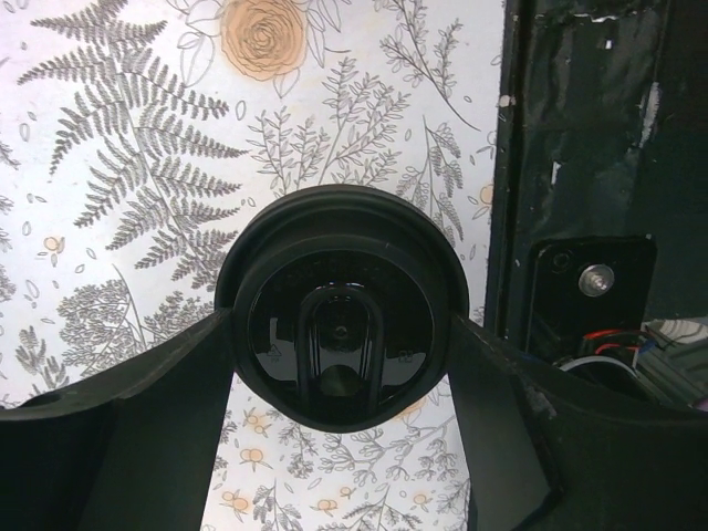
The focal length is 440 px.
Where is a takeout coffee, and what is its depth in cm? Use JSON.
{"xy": [337, 238], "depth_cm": 12.3}
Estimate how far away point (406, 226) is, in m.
0.137
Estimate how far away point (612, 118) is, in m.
0.221
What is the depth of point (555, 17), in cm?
20.4
